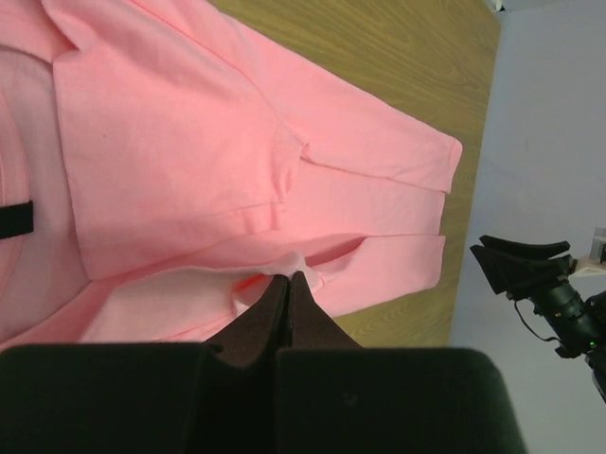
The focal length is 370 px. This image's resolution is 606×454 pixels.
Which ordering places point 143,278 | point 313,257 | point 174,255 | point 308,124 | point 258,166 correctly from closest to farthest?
point 143,278, point 174,255, point 258,166, point 308,124, point 313,257

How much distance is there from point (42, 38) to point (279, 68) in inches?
6.59

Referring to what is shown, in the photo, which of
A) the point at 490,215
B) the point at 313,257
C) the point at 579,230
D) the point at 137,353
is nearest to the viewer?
the point at 137,353

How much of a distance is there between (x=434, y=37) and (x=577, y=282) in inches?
19.81

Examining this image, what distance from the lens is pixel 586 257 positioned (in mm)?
510

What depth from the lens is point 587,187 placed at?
67.5cm

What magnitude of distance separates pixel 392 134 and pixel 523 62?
465mm

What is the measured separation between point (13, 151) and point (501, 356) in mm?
883

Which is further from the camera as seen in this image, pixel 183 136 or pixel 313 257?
pixel 313 257

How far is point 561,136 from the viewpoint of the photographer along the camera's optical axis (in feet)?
2.28

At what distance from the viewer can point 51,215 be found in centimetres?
20.3

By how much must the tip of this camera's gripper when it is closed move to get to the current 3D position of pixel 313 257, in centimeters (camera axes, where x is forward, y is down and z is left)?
(24.2, 1.1, -1.4)

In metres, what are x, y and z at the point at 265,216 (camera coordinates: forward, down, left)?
(0.322, -0.014, 0.035)

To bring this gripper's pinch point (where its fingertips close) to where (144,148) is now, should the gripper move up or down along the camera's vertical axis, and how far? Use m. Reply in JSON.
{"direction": "up", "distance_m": 0.069}

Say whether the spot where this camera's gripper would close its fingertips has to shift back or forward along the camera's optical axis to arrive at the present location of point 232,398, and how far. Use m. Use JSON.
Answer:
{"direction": "back", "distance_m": 0.102}

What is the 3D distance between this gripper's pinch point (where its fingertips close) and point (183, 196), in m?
0.14

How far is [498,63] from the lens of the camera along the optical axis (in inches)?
29.34

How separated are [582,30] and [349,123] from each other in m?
0.59

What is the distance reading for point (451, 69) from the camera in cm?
57.3

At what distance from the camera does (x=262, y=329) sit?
0.09 meters

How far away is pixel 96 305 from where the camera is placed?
22.9 centimetres

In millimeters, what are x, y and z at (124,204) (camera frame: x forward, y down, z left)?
(230, -17, 113)

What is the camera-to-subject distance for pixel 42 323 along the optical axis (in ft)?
0.68

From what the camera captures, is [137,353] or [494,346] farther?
[494,346]

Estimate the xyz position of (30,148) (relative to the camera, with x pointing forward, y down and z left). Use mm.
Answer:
(190, -44, 143)

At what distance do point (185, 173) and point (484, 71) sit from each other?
65.8 centimetres
